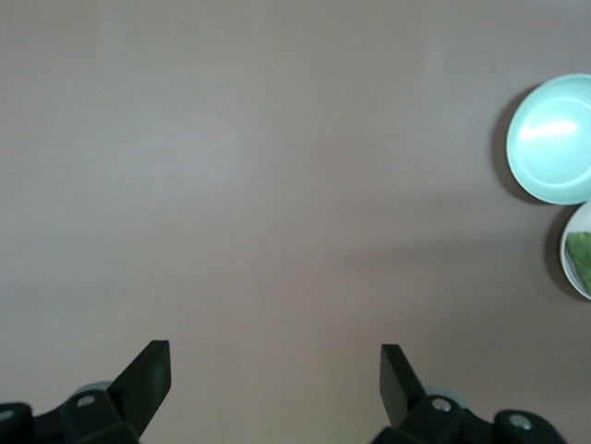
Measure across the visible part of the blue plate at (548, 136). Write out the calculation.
True size ≈ 18.8 cm
Edges: (548, 81), (548, 202)
Apparent size = 202 - 81 = 121 px
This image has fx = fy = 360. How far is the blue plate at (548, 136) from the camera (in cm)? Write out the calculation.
Depth = focal length · true size / apparent size = 360 · 18.8 / 121 = 55.9 cm
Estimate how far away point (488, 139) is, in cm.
58.3
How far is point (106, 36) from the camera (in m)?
0.57
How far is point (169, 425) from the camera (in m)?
0.67
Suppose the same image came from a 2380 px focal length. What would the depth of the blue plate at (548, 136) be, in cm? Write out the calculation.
Depth = focal length · true size / apparent size = 2380 · 18.8 / 121 = 369.8 cm
